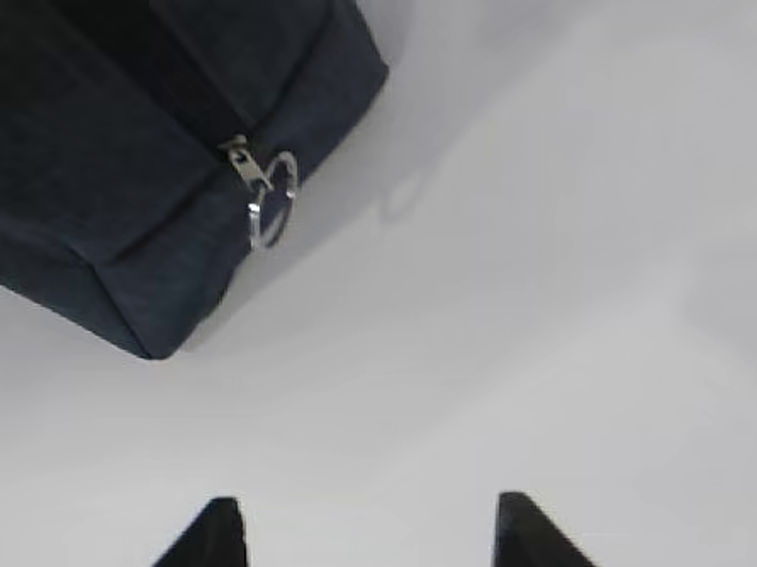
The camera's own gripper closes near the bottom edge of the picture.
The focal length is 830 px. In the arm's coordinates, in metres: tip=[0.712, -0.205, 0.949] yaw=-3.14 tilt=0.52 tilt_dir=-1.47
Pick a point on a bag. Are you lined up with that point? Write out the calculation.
Bag: at (97, 153)
Going straight down, the gripper lands at: (381, 495)
Offset right in the picture ≈ -0.063 m
Offset up in the picture ≈ 0.083 m
Picture right, in the arm's axes = (cos(yaw), sin(yaw)) = (cos(-3.14), sin(-3.14)) = (-1.000, -0.002)
Picture up, in the arm's axes = (-sin(yaw), cos(yaw)) = (0.002, -1.000)
Move = offset right × picture right + offset up × picture up = -0.063 × (-1.000, -0.002) + 0.083 × (0.002, -1.000) = (0.063, -0.083) m
New position = tip + move = (0.712, -0.205) + (0.063, -0.083) = (0.775, -0.288) m
Distance to move = √(0.063² + (-0.083)²) = 0.104 m
Lined up (within 0.02 m)? 0.104 ≥ 0.02, so no
